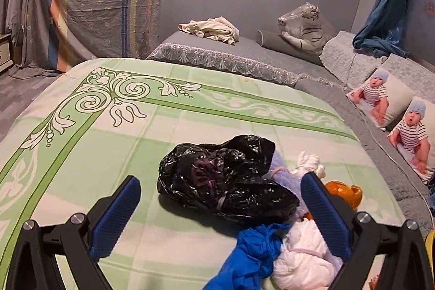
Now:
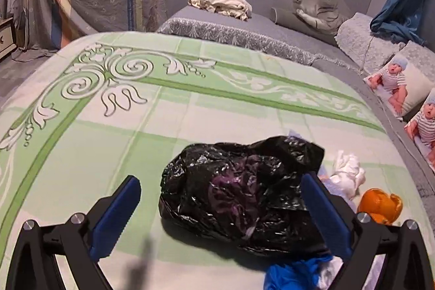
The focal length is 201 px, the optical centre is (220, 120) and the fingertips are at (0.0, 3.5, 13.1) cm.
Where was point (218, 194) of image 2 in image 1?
[198, 172]
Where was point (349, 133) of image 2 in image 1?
[317, 140]
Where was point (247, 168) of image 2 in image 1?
[217, 155]
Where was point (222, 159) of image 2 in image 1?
[201, 151]
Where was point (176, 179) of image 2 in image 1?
[170, 165]
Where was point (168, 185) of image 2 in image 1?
[164, 169]
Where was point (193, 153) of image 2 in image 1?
[181, 148]
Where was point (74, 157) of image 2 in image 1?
[91, 155]
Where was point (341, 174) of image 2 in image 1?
[301, 168]
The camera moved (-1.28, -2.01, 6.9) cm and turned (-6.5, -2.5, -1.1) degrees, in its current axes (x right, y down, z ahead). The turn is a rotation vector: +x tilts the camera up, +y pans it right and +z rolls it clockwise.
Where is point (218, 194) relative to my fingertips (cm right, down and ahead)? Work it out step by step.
Match in image 1: (198, 172)
Lens distortion: small
Without the rotation = (198, 172) rotated by (6.5, 2.5, 1.1) degrees = (206, 148)
Shift in y = 148 − 194 = -46 px
Pixels from centre = 148 − 120 = 28 px
Depth = (focal length × move down − pixels from centre × move ahead) / shift = (201 × (-2.01) − 28 × 6.9) / (-46) = (-404.01 − 193.2) / (-46) = -597.21 / (-46) = 13.0 cm
Right of the camera ≈ -0.1 cm
Down from the camera ≈ 5.0 cm
Offset = (right, down, depth) − fingertips = (-0.1, 5.0, 13.0) − (0.0, 3.5, 13.1) = (-0.1, 1.5, -0.1) cm
Would closing now pinch that exact spot? maybe
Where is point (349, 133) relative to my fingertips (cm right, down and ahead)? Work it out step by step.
Match in image 1: (317, 140)
Lens distortion: too large to triangulate
Estimated depth ≈ 28.3 cm
Right of the camera ≈ 21.4 cm
Down from the camera ≈ 2.2 cm
Offset = (right, down, depth) − fingertips = (21.4, 2.2, 28.3) − (0.0, 3.5, 13.1) = (21.4, -1.3, 15.2) cm
Would closing now pinch that exact spot? no
